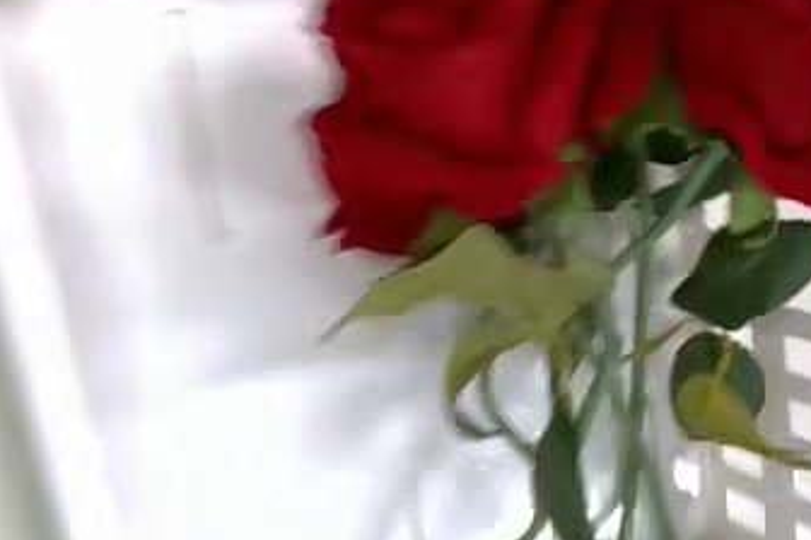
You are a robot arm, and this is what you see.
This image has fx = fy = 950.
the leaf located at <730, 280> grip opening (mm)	28
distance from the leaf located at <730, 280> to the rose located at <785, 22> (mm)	83
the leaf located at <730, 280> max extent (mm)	40
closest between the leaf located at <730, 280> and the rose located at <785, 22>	rose
